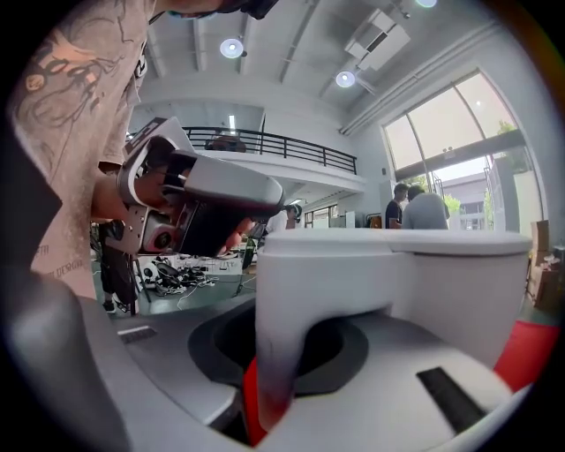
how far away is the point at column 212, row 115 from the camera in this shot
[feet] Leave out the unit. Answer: 10.4
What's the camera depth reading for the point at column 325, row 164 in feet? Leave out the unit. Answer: 10.5
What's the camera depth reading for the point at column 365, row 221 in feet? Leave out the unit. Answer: 10.0
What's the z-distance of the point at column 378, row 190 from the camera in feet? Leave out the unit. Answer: 9.4
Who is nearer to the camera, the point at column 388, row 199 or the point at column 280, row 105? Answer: point at column 388, row 199
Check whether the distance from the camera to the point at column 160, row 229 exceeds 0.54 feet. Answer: no
